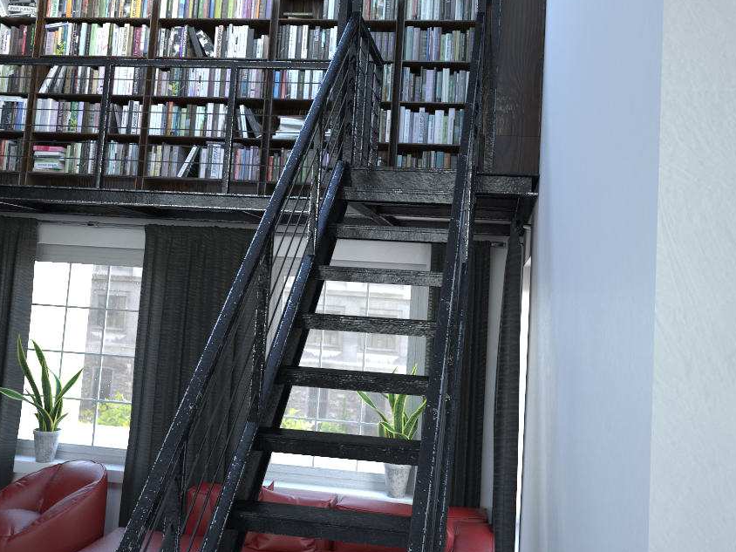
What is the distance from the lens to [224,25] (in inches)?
218

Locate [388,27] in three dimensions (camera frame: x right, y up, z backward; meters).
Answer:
(0.14, 1.75, -5.35)

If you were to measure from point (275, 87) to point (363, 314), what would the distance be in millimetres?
1730

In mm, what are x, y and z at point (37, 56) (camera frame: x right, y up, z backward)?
(-2459, 1633, -5699)

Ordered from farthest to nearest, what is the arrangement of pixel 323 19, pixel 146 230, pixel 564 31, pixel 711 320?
pixel 146 230 → pixel 323 19 → pixel 564 31 → pixel 711 320

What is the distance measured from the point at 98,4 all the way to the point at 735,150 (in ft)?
18.8

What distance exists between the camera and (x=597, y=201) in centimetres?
122

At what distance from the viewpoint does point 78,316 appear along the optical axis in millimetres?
5984

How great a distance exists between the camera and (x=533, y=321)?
3265 millimetres

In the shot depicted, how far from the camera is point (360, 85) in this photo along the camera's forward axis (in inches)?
158

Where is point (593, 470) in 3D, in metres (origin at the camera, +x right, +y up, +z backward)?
(0.33, -0.28, -1.15)

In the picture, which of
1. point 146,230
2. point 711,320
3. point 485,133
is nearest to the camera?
point 711,320

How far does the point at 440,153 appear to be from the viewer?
16.9 ft

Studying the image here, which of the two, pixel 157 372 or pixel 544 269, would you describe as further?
pixel 157 372

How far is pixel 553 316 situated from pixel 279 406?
98cm

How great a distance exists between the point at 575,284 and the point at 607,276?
0.46 m

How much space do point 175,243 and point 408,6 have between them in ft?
7.74

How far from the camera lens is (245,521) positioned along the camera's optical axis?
2149 millimetres

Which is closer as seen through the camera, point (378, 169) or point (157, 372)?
point (378, 169)

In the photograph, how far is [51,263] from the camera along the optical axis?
19.8 feet

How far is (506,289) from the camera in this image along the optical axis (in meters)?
3.72

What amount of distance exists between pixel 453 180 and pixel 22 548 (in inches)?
138

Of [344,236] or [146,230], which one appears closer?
[344,236]
